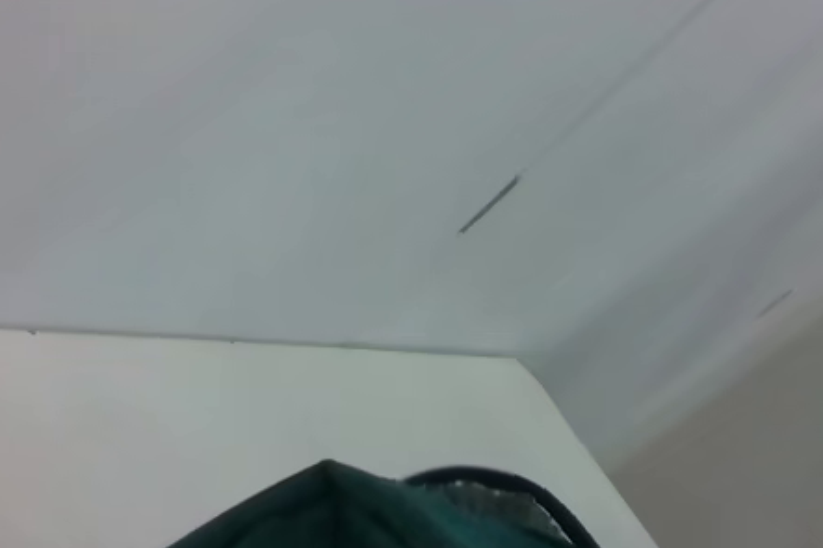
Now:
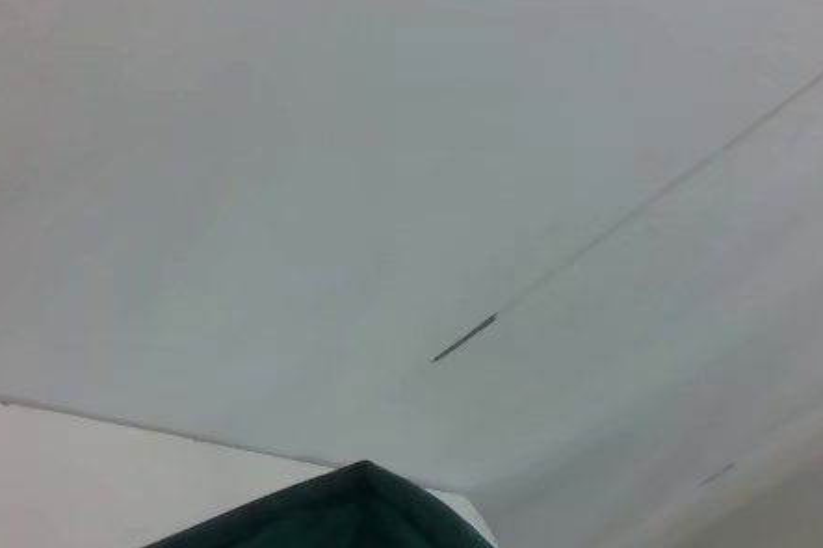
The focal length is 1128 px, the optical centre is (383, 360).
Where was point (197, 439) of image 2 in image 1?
[231, 340]
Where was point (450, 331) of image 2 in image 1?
[471, 202]
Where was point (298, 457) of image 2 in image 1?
[338, 344]
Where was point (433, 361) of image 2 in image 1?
[458, 233]
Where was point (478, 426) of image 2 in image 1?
[515, 291]
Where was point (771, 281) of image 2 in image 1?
[807, 103]
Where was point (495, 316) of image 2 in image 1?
[515, 180]
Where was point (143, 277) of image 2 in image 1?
[144, 192]
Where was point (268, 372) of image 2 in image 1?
[290, 267]
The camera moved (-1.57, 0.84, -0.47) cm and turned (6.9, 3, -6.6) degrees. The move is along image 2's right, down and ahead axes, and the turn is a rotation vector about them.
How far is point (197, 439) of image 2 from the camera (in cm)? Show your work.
In image 1: (231, 340)
Lens distortion: small
Without the rotation = (231, 340) rotated by (-6.9, -3, 6.6) degrees = (165, 455)
Disparity in x = 165 − 197 = -32 px
Pixels from centre = 165 − 383 = -218 px
Depth = (focal length × move right − pixels from centre × move ahead) ÷ disparity = (1128 × (-1.57) − (-218) × (-0.47)) ÷ (-32) = (-1770.96 − 102.46) ÷ (-32) = -1873.42 ÷ (-32) = 58.5 cm
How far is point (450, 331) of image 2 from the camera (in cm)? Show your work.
In image 1: (471, 202)
Lens distortion: small
Without the rotation = (471, 202) rotated by (-6.9, -3, 6.6) degrees = (421, 346)
Disparity in x = 421 − 450 = -29 px
Pixels from centre = 421 − 383 = 38 px
Depth = (focal length × move right − pixels from centre × move ahead) ÷ disparity = (1128 × (-1.57) − 38 × (-0.47)) ÷ (-29) = (-1770.96 − (-17.86)) ÷ (-29) = -1753.1 ÷ (-29) = 60.5 cm
